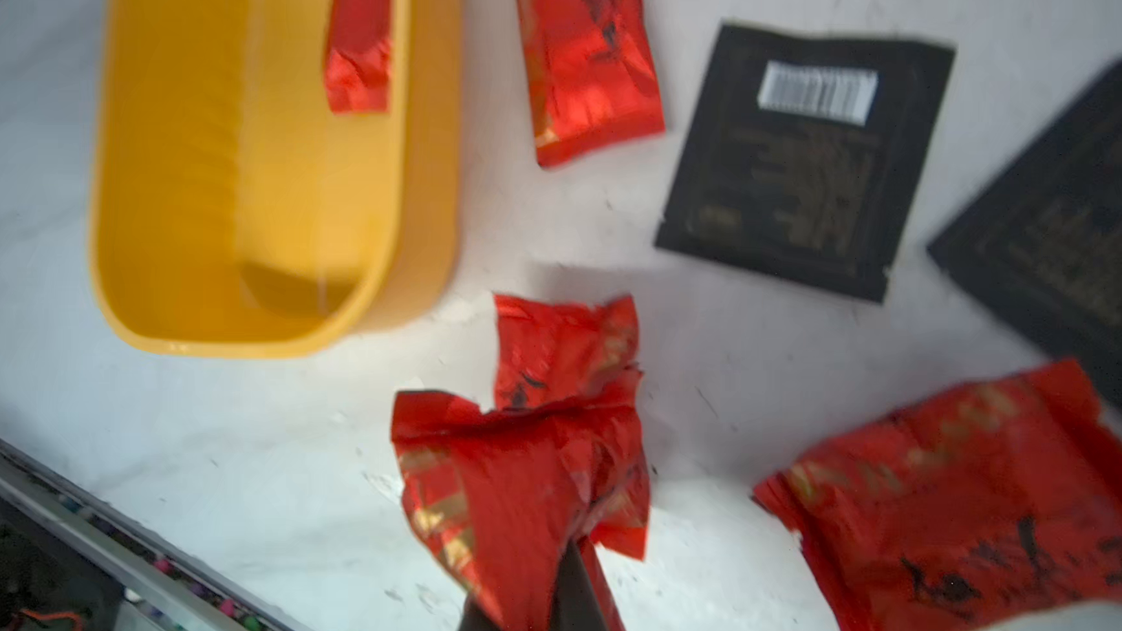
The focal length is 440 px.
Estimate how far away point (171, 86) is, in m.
0.22
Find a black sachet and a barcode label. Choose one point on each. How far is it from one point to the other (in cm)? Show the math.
Black sachet: pixel (794, 198), depth ~ 16.1 cm
Barcode label: pixel (816, 90), depth ~ 16.1 cm
Difference in the image plane ~ 3.8 cm
Depth difference = 16.1 - 16.1 = 0.0 cm
Total distance = sqrt(difference in the image plane**2 + depth difference**2) = sqrt(3.8**2 + 0.0**2) = 3.8 cm
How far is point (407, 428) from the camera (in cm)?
8.2
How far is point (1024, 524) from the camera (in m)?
0.10
